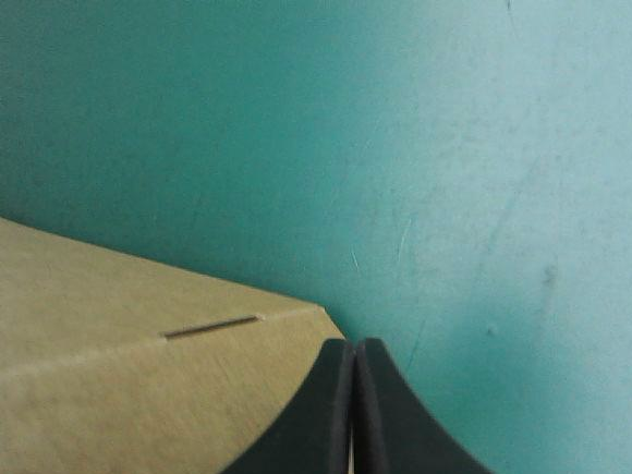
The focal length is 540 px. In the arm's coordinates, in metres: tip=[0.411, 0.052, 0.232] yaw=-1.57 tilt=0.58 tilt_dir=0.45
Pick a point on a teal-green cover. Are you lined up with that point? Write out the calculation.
Teal-green cover: at (490, 163)
Where the gripper would land: (430, 348)
Gap right in the image ≈ 0.030 m
Gap up in the image ≈ 0.092 m
Image right, in the arm's axes = (cos(yaw), sin(yaw)) = (cos(-1.57), sin(-1.57)) = (0.001, -1.000)
Image up, in the arm's axes = (-sin(yaw), cos(yaw)) = (1.000, 0.001)
Move = gap right · image right + gap up · image up = 0.030 · (0.001, -1.000) + 0.092 · (1.000, 0.001) = (0.092, -0.030) m
Target = tip + move = (0.411, 0.052) + (0.092, -0.030) = (0.503, 0.022) m
Distance to move = √(0.092² + (-0.030)²) = 0.097 m
Lined up (within 0.02 m)? 0.097 ≥ 0.02, so no
